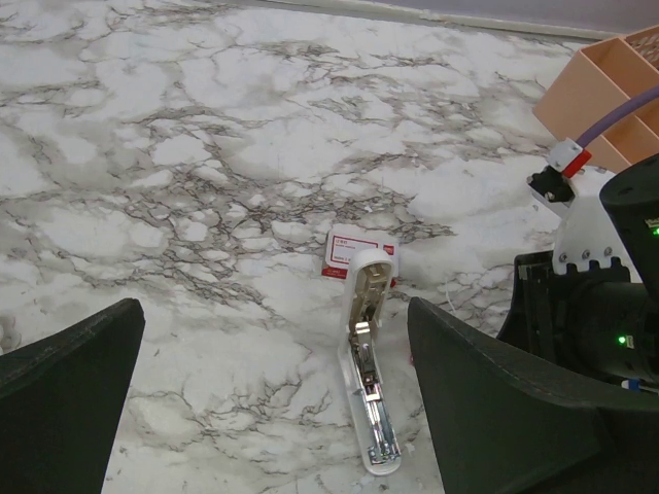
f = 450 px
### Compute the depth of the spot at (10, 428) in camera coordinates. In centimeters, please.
7.4 centimeters

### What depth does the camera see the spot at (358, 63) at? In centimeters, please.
55.7 centimeters

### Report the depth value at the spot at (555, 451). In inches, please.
2.7 inches

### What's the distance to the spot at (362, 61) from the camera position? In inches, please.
22.0 inches

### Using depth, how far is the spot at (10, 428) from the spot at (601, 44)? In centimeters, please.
61.6 centimeters

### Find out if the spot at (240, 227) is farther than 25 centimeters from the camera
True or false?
true

